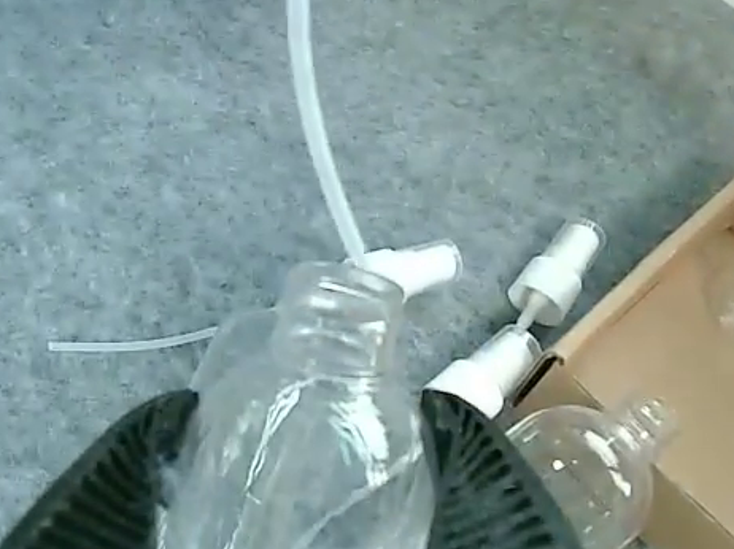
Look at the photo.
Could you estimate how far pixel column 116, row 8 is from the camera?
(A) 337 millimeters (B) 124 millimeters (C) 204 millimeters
(A) 337 millimeters
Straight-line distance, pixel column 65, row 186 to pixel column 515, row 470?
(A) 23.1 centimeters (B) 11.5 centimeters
(A) 23.1 centimeters
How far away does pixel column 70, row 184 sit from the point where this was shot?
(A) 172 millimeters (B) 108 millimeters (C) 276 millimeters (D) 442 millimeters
(C) 276 millimeters
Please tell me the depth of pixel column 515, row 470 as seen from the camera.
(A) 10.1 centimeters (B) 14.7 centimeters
(A) 10.1 centimeters
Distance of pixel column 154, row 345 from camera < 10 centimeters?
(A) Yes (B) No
(B) No
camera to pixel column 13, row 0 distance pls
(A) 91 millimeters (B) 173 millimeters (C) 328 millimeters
(C) 328 millimeters
